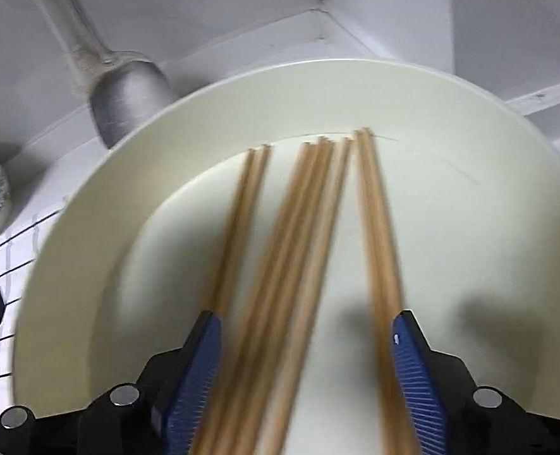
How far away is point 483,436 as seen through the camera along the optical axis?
6.3 cm

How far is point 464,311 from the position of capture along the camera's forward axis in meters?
0.17

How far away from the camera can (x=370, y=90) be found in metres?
0.23

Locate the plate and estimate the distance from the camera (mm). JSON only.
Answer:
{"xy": [526, 181], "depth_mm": 164}

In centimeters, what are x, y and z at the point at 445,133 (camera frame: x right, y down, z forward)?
(9.7, -5.6, 21.1)

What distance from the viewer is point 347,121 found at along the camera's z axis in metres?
0.26

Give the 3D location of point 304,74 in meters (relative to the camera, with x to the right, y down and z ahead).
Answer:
(0.015, -0.100, 0.241)

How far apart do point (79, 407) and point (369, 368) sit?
162mm

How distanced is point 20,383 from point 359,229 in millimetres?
205

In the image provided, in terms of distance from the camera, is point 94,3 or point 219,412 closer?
point 219,412

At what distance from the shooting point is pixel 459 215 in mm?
200

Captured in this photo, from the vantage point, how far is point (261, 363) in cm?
18.5

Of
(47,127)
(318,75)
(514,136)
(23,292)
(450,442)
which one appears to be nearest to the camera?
(450,442)

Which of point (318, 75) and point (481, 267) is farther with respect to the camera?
point (318, 75)

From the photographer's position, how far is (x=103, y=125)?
355mm

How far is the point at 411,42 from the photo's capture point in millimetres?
234

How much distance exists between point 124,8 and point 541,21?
39.0 cm

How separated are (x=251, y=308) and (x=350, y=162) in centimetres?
11.3
